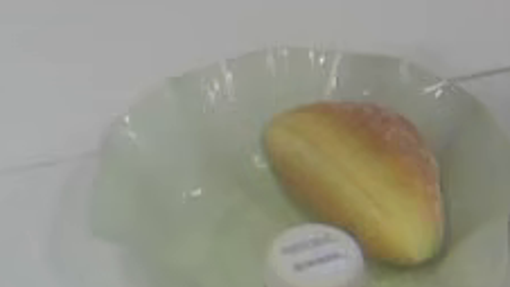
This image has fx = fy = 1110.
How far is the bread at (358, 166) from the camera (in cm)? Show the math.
Actual size ≈ 10.0 cm
Edge pixels: (284, 113), (443, 227)
Apparent size = √((443 − 284)² + (227 − 113)²) = 196 px
Distance from the camera = focal length × actual size ÷ apparent size = 1110 × 10.0 ÷ 196 = 56.6 cm
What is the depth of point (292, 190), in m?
0.586
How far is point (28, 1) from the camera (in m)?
0.802
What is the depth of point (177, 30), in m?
0.749
